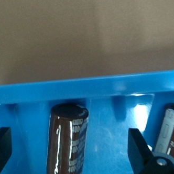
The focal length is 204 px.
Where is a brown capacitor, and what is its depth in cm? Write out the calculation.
Location: (67, 147)
Edge pixels: (48, 143), (84, 146)
Apparent span = √((84 − 48)² + (146 − 143)²) = 36 px
True span ≈ 2.7 cm
Distance = focal length × true span / apparent span = 204 × 2.7 / 36 = 15.3 cm
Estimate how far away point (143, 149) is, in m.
0.120
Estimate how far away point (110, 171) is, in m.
0.179
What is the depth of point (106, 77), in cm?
13.0
